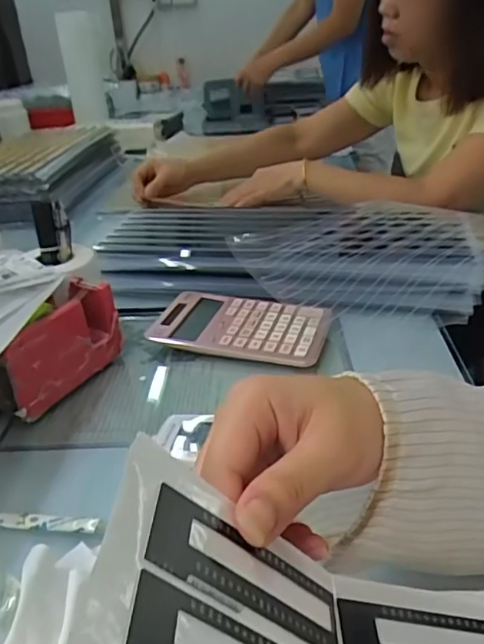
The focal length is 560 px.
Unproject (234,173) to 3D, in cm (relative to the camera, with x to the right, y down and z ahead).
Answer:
(-1.4, -27.6, 104.4)

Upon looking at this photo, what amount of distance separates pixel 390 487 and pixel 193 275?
45.0 cm

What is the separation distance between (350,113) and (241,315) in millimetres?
624

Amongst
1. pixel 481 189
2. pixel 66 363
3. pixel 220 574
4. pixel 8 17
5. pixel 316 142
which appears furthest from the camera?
pixel 8 17

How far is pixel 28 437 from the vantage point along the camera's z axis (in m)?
0.466

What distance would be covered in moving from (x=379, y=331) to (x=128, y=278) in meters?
0.309

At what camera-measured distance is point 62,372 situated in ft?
1.638

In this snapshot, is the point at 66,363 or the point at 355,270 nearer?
the point at 66,363

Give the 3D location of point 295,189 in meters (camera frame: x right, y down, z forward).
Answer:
(0.087, -0.216, 0.917)

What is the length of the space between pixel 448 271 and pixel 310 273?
14.4 centimetres

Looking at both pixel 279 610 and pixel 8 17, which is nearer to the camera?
pixel 279 610

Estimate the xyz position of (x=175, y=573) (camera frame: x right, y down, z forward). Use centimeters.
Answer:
(-2.1, 7.8, 17.2)

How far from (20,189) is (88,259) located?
482 mm

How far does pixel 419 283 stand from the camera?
1.923 ft

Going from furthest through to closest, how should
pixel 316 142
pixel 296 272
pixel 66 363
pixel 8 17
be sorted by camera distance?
pixel 8 17 > pixel 316 142 > pixel 296 272 > pixel 66 363

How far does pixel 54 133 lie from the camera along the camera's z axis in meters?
1.338

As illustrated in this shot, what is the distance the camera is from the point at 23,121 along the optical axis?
65.46 inches

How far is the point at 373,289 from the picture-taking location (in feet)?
1.955

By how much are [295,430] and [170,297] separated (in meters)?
0.450

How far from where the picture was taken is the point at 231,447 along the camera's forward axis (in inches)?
9.01

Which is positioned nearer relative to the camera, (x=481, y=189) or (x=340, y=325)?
(x=340, y=325)

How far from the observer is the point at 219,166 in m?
1.030

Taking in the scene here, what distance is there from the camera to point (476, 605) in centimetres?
23.4
